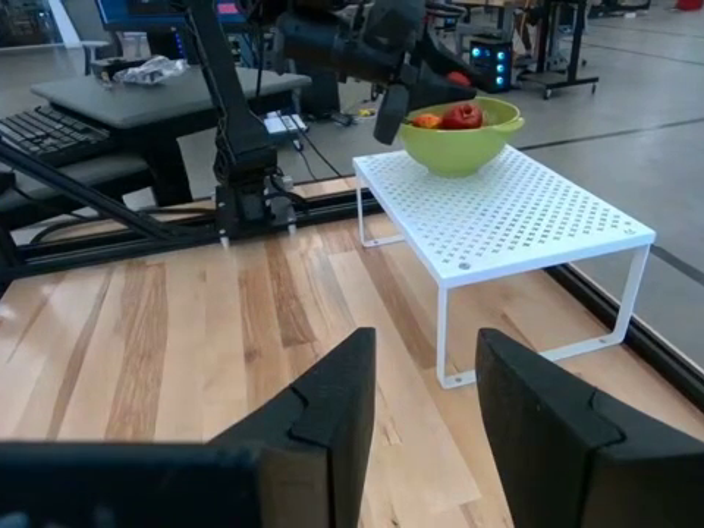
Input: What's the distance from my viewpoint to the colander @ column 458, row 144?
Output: 0.51 metres
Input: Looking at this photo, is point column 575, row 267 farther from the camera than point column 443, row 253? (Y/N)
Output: Y
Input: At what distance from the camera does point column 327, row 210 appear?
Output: 0.81 metres
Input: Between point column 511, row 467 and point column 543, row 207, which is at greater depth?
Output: Point column 543, row 207
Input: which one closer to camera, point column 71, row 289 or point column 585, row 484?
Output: Point column 585, row 484
